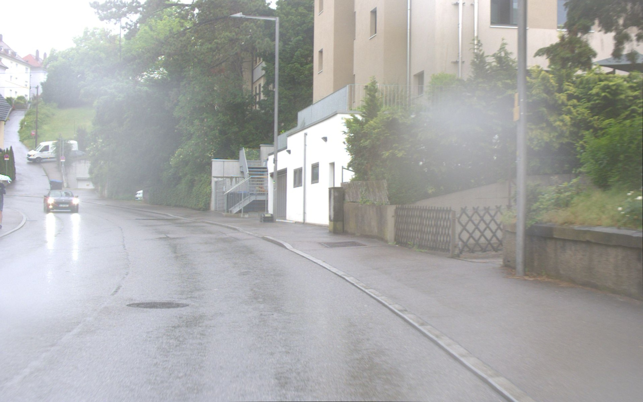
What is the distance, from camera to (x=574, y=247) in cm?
1586

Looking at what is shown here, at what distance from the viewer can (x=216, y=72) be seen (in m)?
65.1

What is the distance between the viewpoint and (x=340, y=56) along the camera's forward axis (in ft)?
173

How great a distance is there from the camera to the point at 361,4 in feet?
170

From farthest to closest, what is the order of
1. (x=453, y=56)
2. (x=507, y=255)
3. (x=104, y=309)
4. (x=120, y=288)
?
1. (x=453, y=56)
2. (x=507, y=255)
3. (x=120, y=288)
4. (x=104, y=309)

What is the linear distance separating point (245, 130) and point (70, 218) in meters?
11.0

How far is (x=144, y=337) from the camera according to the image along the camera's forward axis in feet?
38.1

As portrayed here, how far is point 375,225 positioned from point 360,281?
11923 mm

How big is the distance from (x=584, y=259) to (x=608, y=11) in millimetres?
3424

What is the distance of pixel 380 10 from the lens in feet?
148

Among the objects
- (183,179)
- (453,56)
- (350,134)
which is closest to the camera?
(350,134)

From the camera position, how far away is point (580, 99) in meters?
27.3

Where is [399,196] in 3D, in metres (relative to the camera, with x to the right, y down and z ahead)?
(1.91, -0.02, 27.50)

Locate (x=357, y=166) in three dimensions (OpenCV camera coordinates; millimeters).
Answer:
(1238, -977, 37318)

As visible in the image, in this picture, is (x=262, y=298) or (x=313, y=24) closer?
(x=262, y=298)

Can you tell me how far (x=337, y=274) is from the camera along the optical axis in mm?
19932

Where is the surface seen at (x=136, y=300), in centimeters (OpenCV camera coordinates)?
(-245, 137, 1534)

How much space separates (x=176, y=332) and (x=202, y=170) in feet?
184

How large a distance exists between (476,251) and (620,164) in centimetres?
563

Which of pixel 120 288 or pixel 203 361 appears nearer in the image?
pixel 203 361

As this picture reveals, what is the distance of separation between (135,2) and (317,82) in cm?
1418

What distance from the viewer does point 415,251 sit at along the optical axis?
980 inches

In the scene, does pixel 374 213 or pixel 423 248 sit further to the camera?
pixel 374 213
